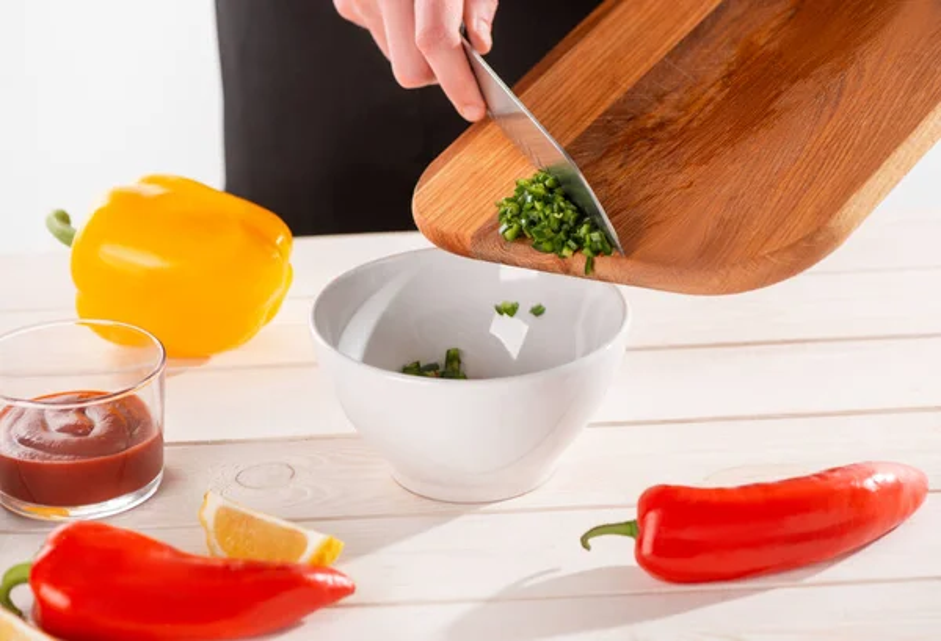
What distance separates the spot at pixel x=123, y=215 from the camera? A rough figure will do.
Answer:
about 105 centimeters
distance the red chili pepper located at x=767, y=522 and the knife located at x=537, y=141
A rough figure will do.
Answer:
about 21 centimeters
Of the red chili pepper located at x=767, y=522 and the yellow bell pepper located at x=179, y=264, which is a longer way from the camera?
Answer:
the yellow bell pepper
